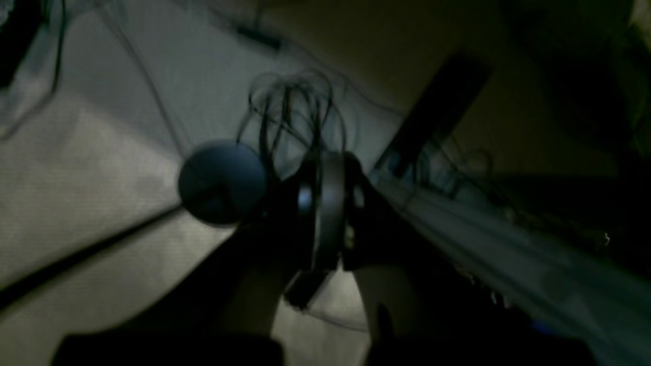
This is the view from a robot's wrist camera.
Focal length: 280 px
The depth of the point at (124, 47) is 29.4 centimetres.
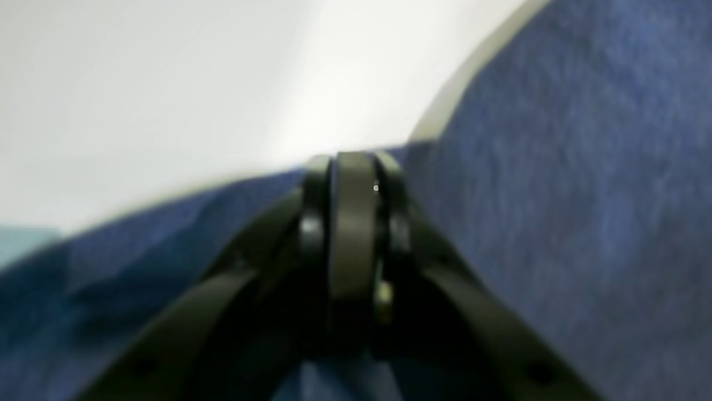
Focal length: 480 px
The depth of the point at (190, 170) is 15.2 centimetres.
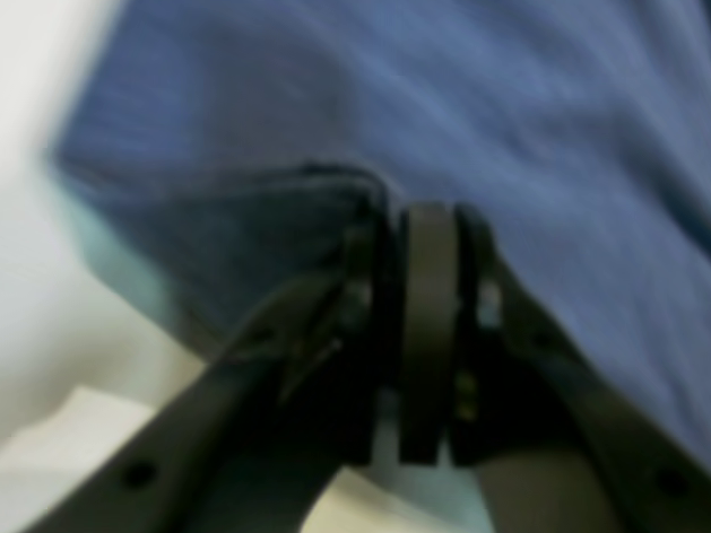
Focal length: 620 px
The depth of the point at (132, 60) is 18.0 centimetres.
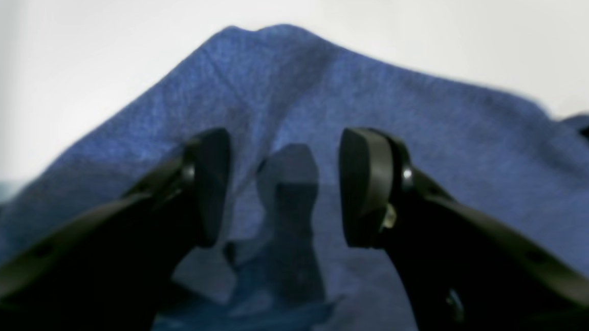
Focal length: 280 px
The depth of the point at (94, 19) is 13.3 centimetres.
